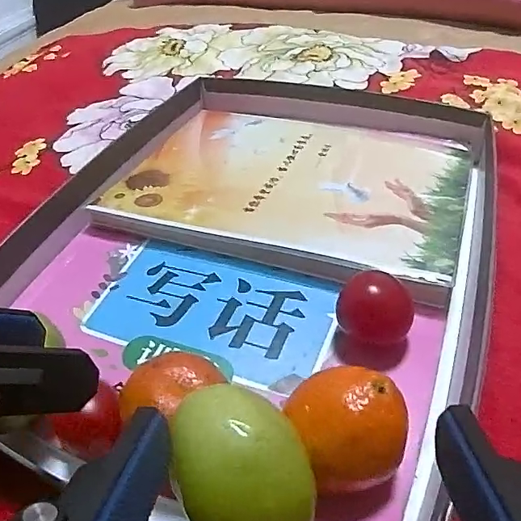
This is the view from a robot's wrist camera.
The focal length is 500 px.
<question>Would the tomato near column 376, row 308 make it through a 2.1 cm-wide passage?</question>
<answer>no</answer>
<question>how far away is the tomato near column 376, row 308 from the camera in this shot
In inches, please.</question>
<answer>7.7 in</answer>
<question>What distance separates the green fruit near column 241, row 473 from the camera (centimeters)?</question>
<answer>12.0 cm</answer>
